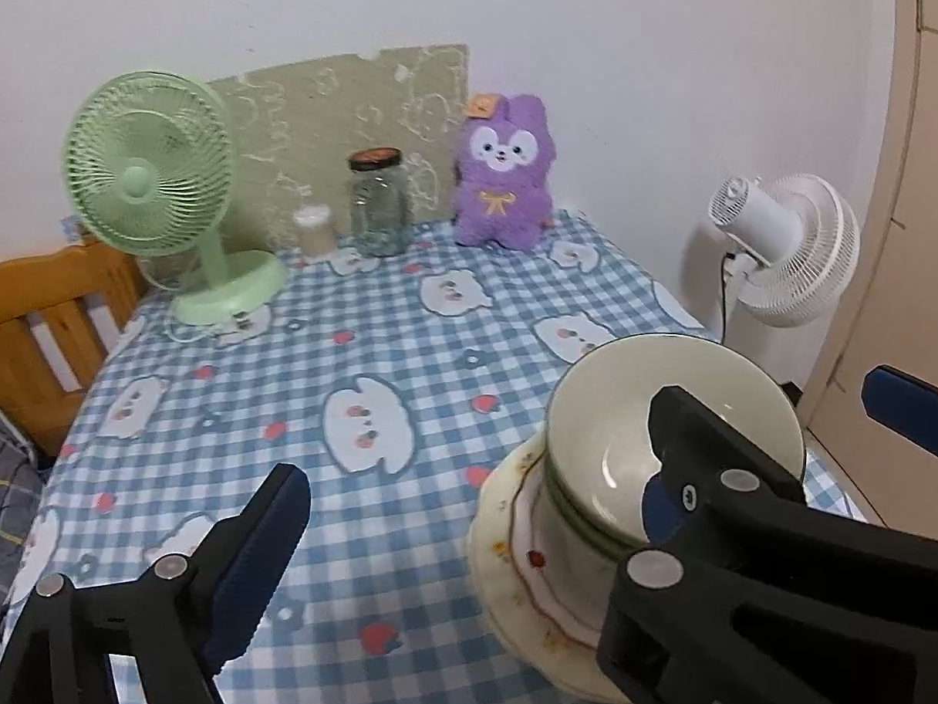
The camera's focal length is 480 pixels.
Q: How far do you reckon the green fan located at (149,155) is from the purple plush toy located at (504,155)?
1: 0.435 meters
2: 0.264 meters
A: 1: 0.435 meters
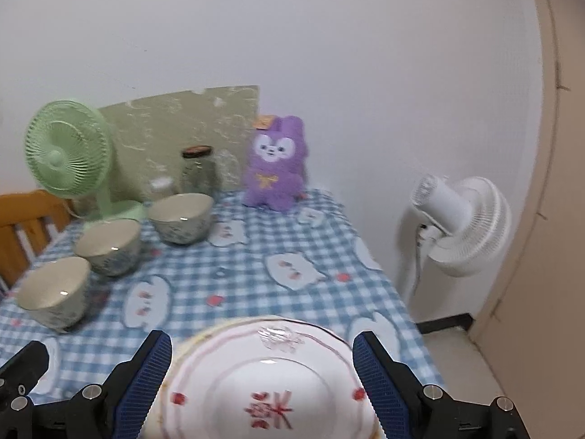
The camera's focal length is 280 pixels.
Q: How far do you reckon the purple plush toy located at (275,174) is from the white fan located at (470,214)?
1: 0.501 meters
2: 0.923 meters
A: 1: 0.501 meters
